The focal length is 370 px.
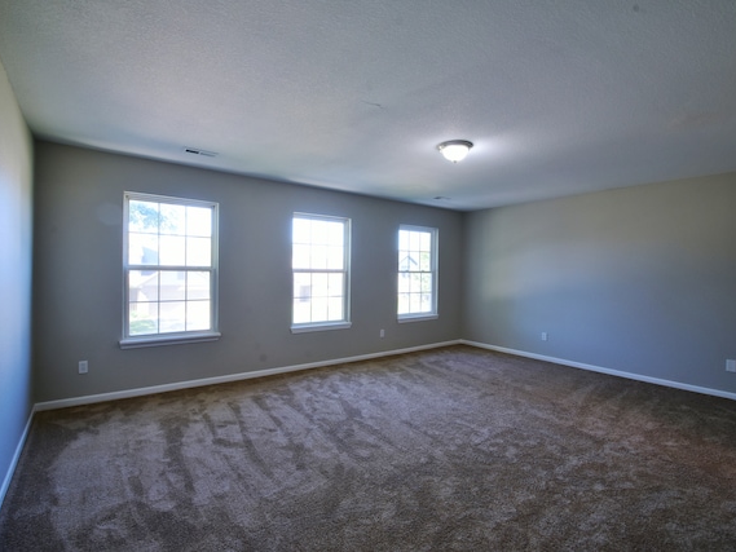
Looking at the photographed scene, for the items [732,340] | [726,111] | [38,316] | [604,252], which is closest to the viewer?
[726,111]

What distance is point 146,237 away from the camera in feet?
12.8

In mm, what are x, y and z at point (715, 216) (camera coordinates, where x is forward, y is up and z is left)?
(4132, 671, -3938)

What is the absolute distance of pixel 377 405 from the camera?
12.1 feet

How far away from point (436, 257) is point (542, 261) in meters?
1.72

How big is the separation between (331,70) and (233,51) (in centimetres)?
52

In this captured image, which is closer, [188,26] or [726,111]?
[188,26]

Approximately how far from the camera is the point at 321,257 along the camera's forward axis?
5181mm

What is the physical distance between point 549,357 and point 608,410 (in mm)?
1966

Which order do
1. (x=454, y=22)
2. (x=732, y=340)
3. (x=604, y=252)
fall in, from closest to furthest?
(x=454, y=22) → (x=732, y=340) → (x=604, y=252)

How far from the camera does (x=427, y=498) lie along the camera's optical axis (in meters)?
2.18

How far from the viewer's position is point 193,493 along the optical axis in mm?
2209

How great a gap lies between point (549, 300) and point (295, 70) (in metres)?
4.96

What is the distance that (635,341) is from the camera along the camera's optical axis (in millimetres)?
4687

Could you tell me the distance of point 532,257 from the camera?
19.0 feet

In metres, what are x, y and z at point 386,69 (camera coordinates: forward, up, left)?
(2.05, 1.16, -0.10)

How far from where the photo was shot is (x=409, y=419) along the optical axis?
132 inches

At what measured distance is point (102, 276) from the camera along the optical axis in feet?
11.9

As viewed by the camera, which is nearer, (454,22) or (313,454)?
(454,22)

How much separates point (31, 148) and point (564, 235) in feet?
20.4

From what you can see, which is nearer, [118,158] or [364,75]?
[364,75]

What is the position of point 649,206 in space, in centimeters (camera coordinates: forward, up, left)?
(460, 88, -355)

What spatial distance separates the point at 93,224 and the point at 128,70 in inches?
81.3
